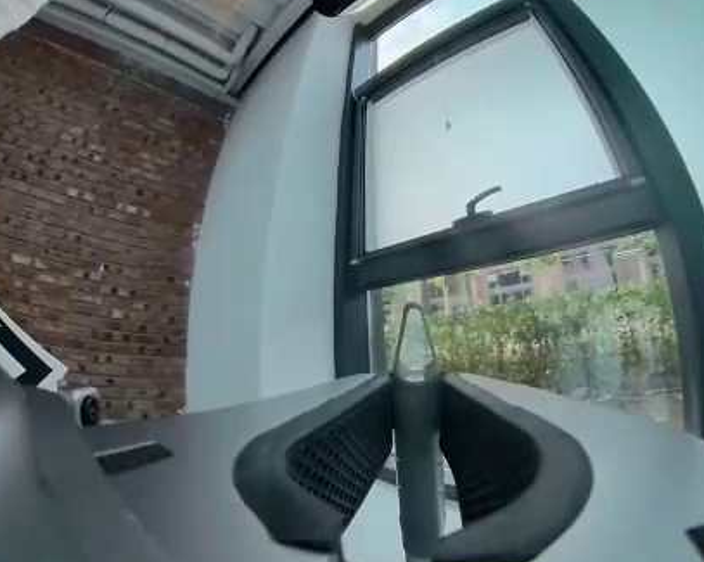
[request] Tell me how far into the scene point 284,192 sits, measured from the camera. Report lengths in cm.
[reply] about 74.6 centimeters
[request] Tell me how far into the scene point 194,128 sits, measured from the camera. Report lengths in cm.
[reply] about 149.6 centimeters
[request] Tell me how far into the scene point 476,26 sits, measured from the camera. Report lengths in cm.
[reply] about 58.2 centimeters
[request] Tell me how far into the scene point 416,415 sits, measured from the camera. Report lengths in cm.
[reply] about 10.1 centimeters
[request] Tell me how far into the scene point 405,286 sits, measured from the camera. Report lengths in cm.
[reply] about 77.8 centimeters
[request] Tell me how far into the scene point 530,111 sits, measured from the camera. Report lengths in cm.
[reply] about 48.9 centimeters
